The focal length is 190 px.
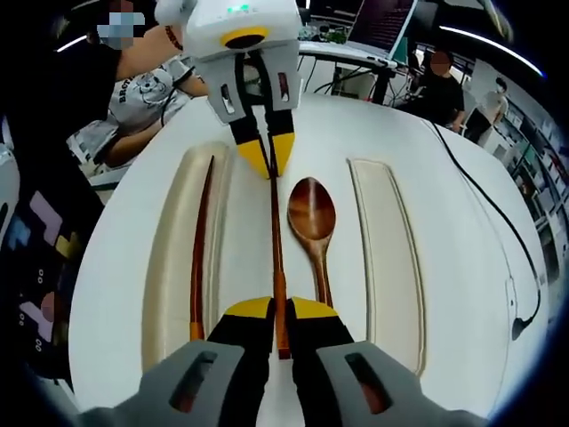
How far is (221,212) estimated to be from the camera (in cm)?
16.3

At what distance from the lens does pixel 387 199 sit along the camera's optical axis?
0.581 feet

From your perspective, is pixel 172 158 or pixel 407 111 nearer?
pixel 172 158

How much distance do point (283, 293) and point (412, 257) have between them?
120 millimetres

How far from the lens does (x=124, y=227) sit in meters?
0.150

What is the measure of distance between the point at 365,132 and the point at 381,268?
0.223 metres

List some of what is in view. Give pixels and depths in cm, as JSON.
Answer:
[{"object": "spoon", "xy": [310, 213], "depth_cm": 14.7}]

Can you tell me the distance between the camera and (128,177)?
0.643ft

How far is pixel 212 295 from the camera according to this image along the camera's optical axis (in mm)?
120

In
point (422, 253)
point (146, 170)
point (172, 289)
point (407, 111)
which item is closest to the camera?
point (172, 289)

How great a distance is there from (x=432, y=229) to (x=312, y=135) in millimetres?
195

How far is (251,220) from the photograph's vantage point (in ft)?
0.524

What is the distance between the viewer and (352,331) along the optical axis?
107 mm

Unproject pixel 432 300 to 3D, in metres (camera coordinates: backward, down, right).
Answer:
(-0.113, 0.077, 0.134)

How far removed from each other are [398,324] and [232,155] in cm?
24.1

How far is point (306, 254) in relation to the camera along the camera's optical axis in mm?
142

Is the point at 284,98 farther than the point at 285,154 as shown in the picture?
No

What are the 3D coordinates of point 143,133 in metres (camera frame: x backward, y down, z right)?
(-0.392, -0.227, -0.395)
